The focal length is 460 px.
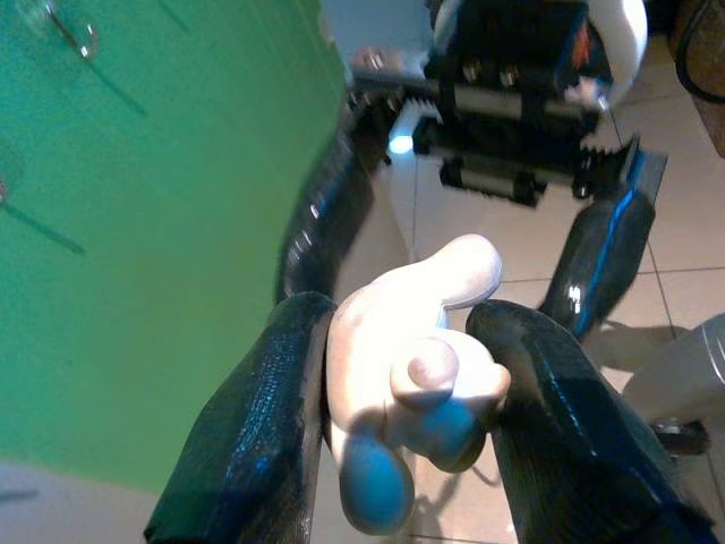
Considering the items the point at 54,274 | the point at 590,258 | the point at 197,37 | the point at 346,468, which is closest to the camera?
the point at 346,468

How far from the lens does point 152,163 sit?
321mm

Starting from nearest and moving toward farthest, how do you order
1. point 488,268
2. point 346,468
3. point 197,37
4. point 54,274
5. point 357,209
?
point 346,468
point 488,268
point 357,209
point 54,274
point 197,37

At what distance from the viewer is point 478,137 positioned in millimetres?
154

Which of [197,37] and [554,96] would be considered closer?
[554,96]

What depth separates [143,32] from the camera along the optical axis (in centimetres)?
31.8

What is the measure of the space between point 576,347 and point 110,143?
0.30m

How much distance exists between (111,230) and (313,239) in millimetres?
213

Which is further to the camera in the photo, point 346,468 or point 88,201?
point 88,201

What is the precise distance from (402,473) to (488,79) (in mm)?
111

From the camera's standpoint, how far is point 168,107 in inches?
13.29

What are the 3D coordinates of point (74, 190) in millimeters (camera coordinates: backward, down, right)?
(-266, -47, -167)

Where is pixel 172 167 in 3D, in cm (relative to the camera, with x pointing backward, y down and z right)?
(-34.0, -7.8, -14.1)

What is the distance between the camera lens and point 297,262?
5.06 inches

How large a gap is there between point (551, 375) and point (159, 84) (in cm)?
34.9

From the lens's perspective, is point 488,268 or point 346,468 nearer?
point 346,468

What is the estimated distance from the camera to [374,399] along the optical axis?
77mm

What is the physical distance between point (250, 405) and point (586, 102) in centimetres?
12.0

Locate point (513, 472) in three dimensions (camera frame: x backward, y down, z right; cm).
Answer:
(-7.6, 3.3, 2.5)

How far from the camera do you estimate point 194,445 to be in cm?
6.1

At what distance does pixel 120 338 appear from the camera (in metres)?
0.29

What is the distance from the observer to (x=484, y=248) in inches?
3.93
